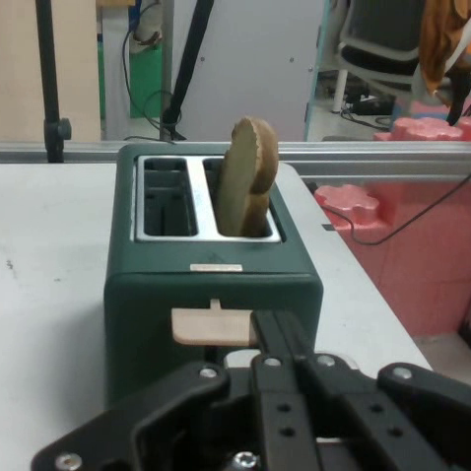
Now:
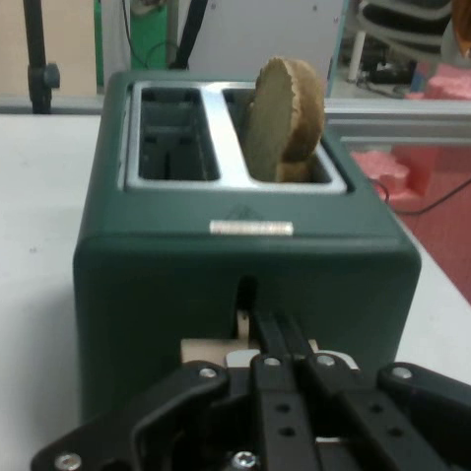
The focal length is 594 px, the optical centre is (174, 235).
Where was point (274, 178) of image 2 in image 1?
[236, 227]
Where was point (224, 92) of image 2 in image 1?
[204, 162]
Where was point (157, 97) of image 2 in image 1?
[155, 166]
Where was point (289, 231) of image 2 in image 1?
[240, 270]
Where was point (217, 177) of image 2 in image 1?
[196, 232]
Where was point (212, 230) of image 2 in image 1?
[191, 270]
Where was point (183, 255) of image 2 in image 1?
[173, 286]
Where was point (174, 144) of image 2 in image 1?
[168, 200]
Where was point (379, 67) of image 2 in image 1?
[363, 98]
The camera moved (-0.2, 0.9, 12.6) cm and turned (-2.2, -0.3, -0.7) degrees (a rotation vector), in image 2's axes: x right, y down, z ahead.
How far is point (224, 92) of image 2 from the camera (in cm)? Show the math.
In image 1: (204, 162)
Lens distortion: small
Without the rotation = (204, 162) rotated by (2.2, 0.3, 0.7) degrees = (208, 139)
Parallax in y = 139 − 92 = 47 px
Pixels from centre = 139 − 235 = -96 px
Depth = (focal length × move down − pixels from centre × move ahead) ÷ parallax = (594 × 0.9 − (-96) × 12.6) ÷ 47 = (534.6 − (-1209.6)) ÷ 47 = 1744.2 ÷ 47 = 37.1 cm
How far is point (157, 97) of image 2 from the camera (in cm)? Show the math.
In image 1: (155, 166)
Lens distortion: small
Without the rotation = (155, 166) rotated by (2.2, 0.3, 0.7) degrees = (159, 143)
Parallax in y = 143 − 97 = 46 px
Pixels from centre = 143 − 235 = -92 px
Depth = (focal length × move down − pixels from centre × move ahead) ÷ parallax = (594 × 0.9 − (-92) × 12.6) ÷ 46 = (534.6 − (-1159.2)) ÷ 46 = 1693.8 ÷ 46 = 36.8 cm
